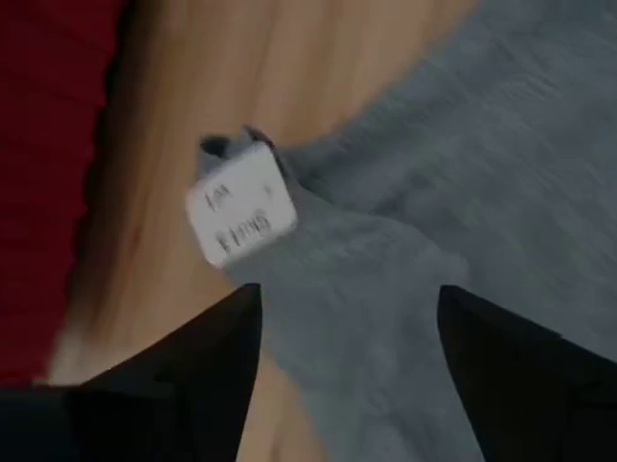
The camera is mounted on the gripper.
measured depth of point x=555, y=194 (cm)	17.0
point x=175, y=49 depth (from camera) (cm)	28.8
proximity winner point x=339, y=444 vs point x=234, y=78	point x=339, y=444
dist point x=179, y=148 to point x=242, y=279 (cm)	10.1
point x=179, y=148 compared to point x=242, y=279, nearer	point x=242, y=279
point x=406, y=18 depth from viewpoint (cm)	21.2
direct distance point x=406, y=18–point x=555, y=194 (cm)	11.6
